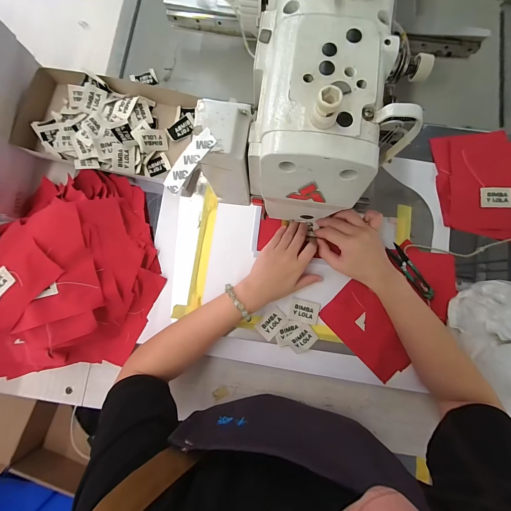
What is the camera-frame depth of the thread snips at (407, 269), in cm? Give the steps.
Edge pixels: (386, 247), (428, 302)
True size across the view ≈ 11.6 cm
Size in the image = √((428 - 386)² + (302 - 247)²) = 69 px
Focal length ≈ 260 px
Distance from the camera = focal length · true size / size in the image = 260 · 11.6 / 69 = 43.7 cm
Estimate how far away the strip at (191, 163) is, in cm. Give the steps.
Edge pixels: (210, 132), (167, 189)
True size across the view ≈ 5.9 cm
Size in the image = √((210 - 167)² + (189 - 132)²) = 71 px
Distance from the camera = focal length · true size / size in the image = 260 · 5.9 / 71 = 21.6 cm
